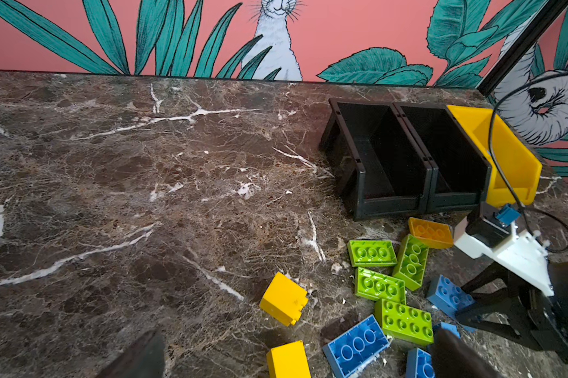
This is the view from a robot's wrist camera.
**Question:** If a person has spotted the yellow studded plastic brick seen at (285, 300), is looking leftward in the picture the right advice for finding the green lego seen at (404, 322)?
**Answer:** no

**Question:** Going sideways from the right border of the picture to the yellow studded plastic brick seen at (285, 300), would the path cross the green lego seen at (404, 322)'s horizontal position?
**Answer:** yes

